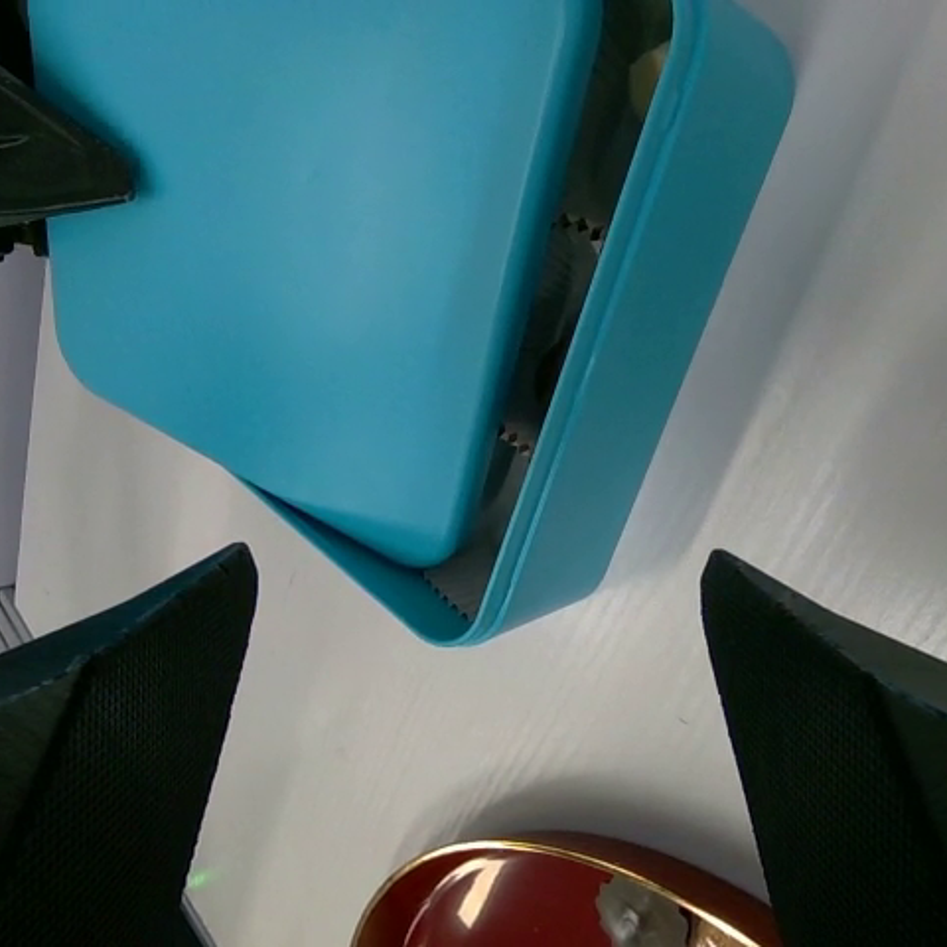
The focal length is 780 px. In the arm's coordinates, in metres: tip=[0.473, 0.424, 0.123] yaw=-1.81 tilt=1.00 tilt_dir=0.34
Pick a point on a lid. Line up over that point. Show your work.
Lid: at (304, 296)
Spot straight below the gripper: (706, 510)
Error right in the picture ≈ -0.085 m
Error up in the picture ≈ 0.060 m
Picture right, in the arm's axes = (cos(yaw), sin(yaw)) = (cos(-1.81), sin(-1.81)) = (-0.237, -0.972)
Picture up, in the arm's axes = (-sin(yaw), cos(yaw)) = (0.972, -0.237)
Move = error right * picture right + error up * picture up = -0.085 * (-0.237, -0.972) + 0.060 * (0.972, -0.237) = (0.078, 0.068) m
New position = tip + move = (0.473, 0.424) + (0.078, 0.068) = (0.551, 0.492) m
Length of the move = sqrt(0.078^2 + 0.068^2) = 0.103 m
Lined up before the move (within 0.02 m)? 0.103 >= 0.02, so no
